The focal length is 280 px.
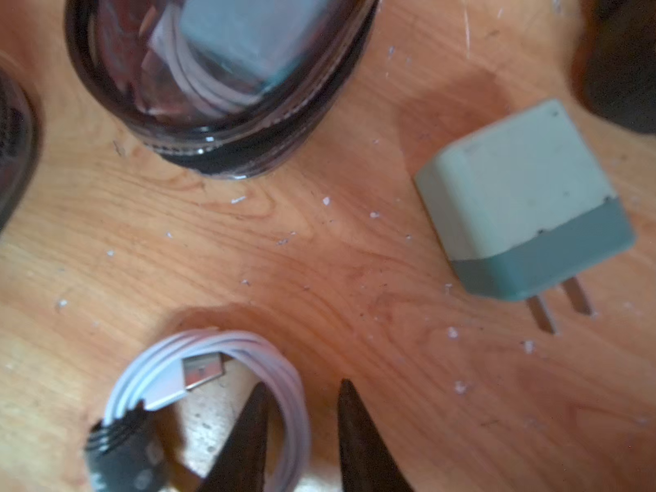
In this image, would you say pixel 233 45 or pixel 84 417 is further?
pixel 84 417

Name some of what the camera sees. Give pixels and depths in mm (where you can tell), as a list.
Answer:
- loose teal plug (516,192): 95 mm
- coiled white cable (219,346)

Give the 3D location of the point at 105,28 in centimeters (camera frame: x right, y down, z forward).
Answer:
(-7.1, -6.5, 8.1)

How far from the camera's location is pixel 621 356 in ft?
0.383

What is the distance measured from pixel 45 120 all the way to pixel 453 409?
21.1 cm

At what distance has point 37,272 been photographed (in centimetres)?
10.5

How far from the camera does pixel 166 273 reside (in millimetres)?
109

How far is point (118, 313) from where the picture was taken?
105 millimetres

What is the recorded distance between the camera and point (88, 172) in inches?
4.36

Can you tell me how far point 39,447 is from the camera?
9.9 cm

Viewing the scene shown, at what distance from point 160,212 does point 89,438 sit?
0.079 metres

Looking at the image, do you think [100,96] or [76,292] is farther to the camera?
[76,292]

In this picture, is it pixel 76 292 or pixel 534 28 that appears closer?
pixel 76 292

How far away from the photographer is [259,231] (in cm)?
11.4

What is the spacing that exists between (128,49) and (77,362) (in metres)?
0.110

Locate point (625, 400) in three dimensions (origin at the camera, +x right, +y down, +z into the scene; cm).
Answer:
(11.1, 5.4, 11.5)

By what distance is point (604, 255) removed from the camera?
0.304 feet

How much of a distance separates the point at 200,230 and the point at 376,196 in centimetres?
7.6
